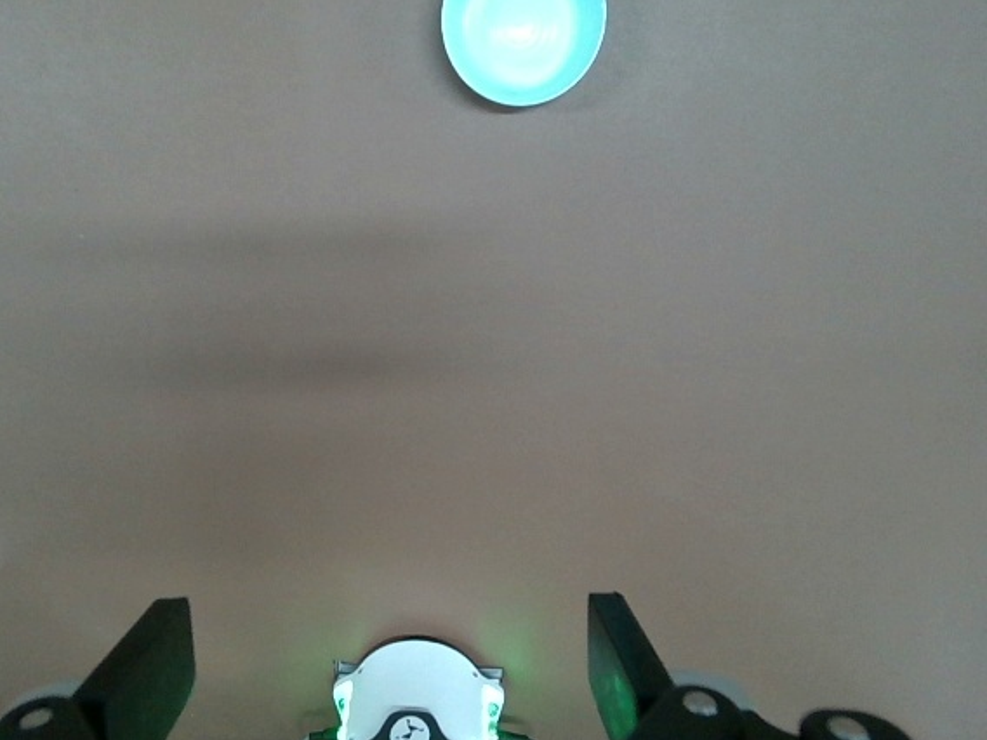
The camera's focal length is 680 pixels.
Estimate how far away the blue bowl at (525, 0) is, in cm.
52.0
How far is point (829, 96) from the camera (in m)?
0.539
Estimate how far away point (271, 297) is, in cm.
61.5
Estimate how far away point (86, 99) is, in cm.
56.3
